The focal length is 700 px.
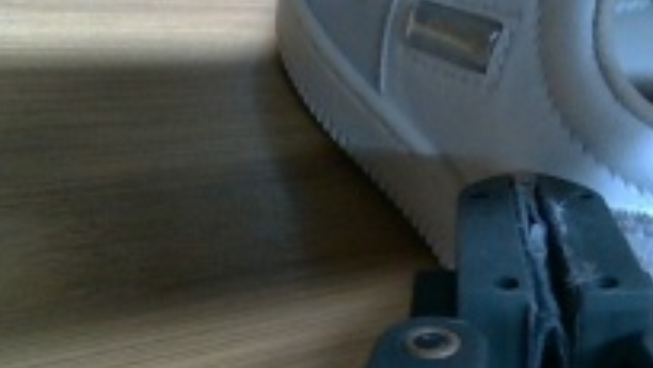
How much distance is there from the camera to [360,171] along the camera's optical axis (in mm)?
153

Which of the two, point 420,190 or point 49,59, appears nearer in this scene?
point 420,190

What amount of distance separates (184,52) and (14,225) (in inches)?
2.34

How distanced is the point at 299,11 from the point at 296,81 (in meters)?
0.017

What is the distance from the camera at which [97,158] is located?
0.473 ft

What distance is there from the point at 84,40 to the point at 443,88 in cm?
9.1

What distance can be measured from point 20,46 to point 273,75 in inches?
2.06

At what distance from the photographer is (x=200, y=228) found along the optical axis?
0.445 ft

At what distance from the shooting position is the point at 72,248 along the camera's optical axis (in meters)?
0.129

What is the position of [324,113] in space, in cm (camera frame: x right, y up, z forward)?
(0.0, 1.5, 15.4)

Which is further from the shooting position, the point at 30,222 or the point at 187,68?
the point at 187,68

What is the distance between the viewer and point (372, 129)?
139mm

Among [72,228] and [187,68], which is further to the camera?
[187,68]

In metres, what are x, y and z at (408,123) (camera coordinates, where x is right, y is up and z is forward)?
(0.015, 0.011, 0.125)

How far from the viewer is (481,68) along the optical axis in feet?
0.374

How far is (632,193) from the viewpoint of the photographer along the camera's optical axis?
0.090m

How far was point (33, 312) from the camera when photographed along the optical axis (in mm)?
119

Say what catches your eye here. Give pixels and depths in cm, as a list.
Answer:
- small metal tag [456,36]: 11.8 cm
